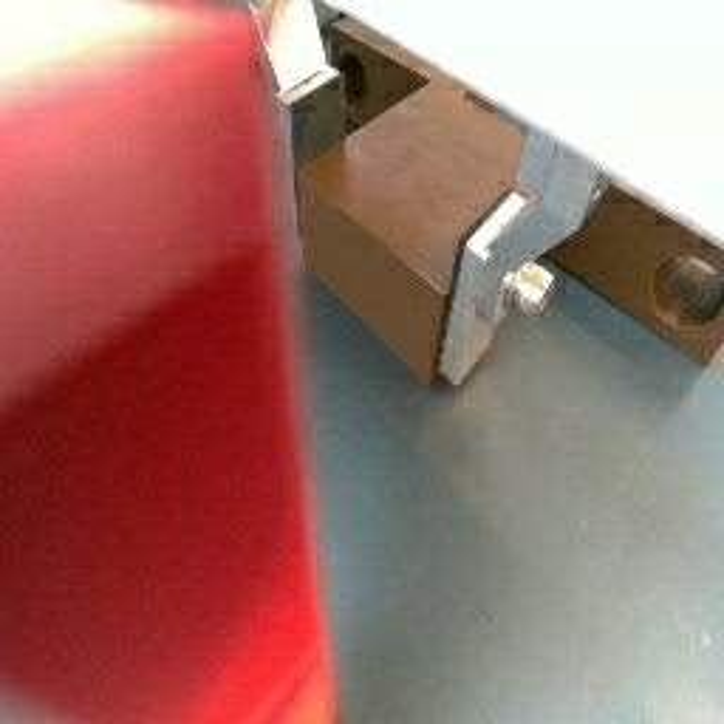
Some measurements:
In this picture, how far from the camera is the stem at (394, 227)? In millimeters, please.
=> 134 mm.
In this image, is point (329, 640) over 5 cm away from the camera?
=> Yes.
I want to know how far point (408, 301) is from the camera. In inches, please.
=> 5.1 in.
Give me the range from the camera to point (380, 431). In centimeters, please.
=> 12.9 cm.
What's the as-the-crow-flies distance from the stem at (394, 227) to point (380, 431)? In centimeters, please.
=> 4.6 cm.
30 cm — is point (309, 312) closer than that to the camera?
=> Yes.
